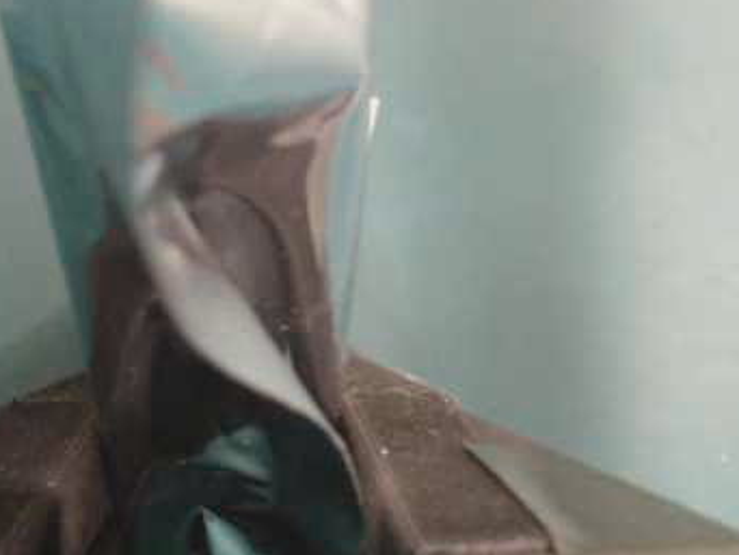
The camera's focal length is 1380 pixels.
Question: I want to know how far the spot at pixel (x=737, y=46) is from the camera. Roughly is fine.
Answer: The spot at pixel (x=737, y=46) sits about 0.21 metres away.

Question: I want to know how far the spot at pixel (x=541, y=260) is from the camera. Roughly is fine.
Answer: The spot at pixel (x=541, y=260) sits about 0.19 metres away.

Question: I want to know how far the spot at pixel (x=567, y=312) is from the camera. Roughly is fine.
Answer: The spot at pixel (x=567, y=312) sits about 0.19 metres away.

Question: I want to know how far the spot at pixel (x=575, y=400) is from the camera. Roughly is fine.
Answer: The spot at pixel (x=575, y=400) sits about 0.18 metres away.

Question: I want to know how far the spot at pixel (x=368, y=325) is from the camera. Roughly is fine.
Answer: The spot at pixel (x=368, y=325) sits about 0.18 metres away.

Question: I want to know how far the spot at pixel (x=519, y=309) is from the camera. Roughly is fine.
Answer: The spot at pixel (x=519, y=309) sits about 0.18 metres away.

